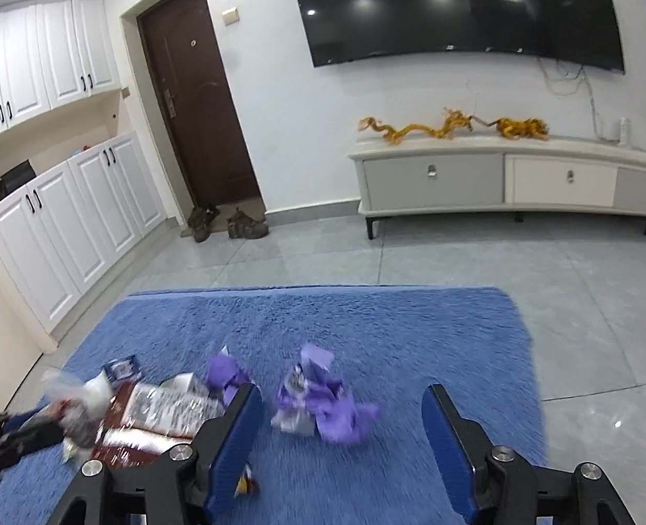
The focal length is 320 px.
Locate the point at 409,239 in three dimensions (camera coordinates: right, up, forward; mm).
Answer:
(382, 105, 1388)

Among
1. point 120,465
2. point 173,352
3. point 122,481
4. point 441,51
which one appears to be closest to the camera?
point 122,481

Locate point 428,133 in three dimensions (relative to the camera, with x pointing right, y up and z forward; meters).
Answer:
(0.458, 0.590, 1.299)

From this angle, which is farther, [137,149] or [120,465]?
[137,149]

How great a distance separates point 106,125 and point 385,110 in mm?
2204

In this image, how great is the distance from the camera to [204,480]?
6.1cm

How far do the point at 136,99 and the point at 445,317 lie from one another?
8.908ft

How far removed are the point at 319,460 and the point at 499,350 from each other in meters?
0.17

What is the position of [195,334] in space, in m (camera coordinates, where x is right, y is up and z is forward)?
(-0.152, -0.081, 0.351)

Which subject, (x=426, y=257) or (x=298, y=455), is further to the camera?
(x=426, y=257)

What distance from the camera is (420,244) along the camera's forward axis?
1.34 metres

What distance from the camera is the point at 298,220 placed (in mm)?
1821

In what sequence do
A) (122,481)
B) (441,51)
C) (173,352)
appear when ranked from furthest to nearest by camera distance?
(441,51), (173,352), (122,481)

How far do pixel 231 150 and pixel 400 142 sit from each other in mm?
1507

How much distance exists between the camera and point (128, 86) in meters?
1.93

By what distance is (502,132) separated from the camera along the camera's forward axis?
3.900ft

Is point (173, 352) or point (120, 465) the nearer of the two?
point (120, 465)

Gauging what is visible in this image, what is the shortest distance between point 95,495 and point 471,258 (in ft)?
4.22

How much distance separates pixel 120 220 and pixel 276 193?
126.6 cm

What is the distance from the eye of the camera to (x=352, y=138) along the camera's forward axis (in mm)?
1505

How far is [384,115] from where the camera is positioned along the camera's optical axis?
55.23 inches

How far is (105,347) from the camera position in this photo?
0.37 meters

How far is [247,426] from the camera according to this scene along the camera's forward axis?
0.300ft
